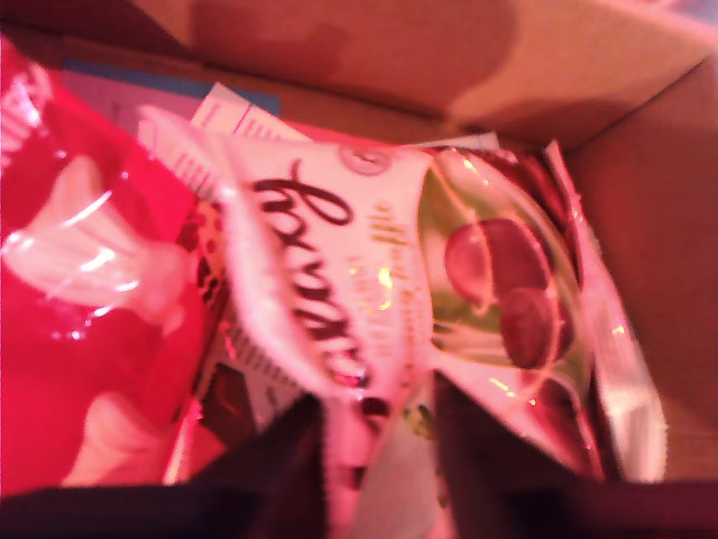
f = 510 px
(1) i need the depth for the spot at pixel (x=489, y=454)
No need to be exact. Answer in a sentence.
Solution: The z-distance from the camera to the spot at pixel (x=489, y=454) is 0.09 m.
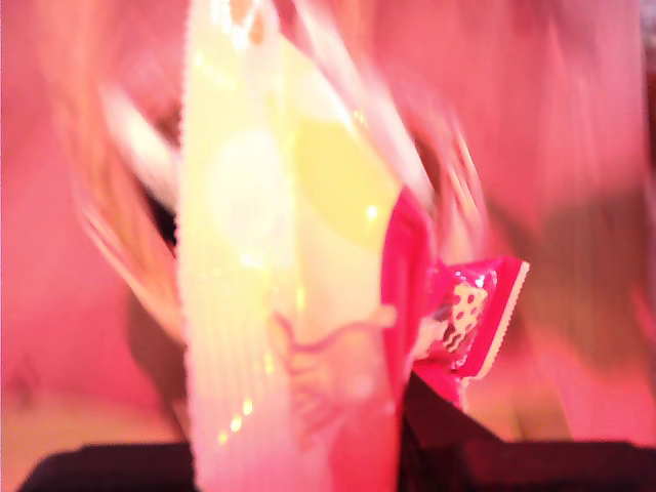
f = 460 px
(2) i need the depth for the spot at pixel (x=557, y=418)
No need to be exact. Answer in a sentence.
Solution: The z-distance from the camera to the spot at pixel (x=557, y=418) is 0.31 m.
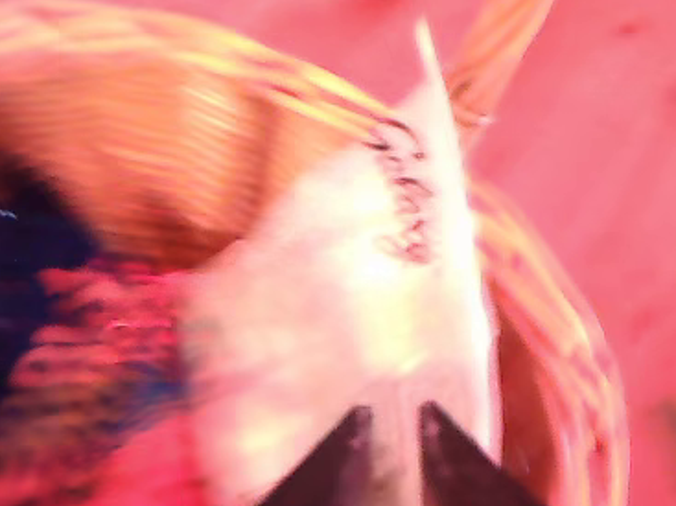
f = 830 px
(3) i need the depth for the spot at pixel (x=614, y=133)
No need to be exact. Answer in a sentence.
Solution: The z-distance from the camera to the spot at pixel (x=614, y=133) is 0.42 m.
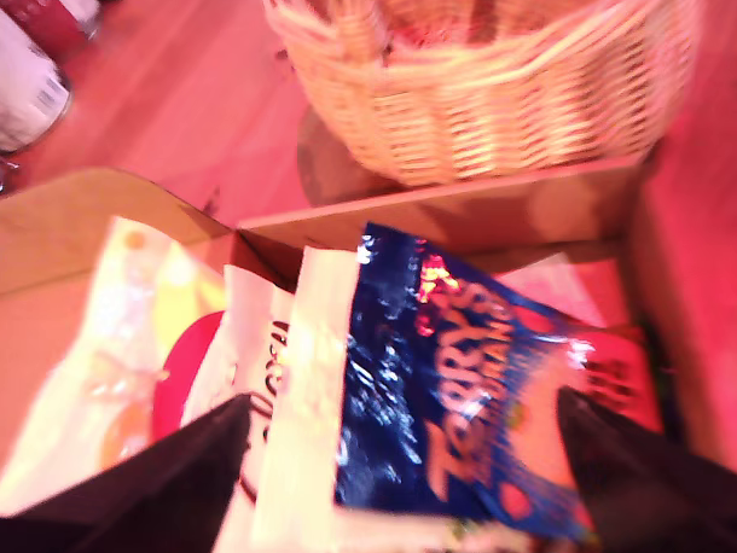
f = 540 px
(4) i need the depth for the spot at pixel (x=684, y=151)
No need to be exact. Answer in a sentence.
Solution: The z-distance from the camera to the spot at pixel (x=684, y=151) is 0.30 m.
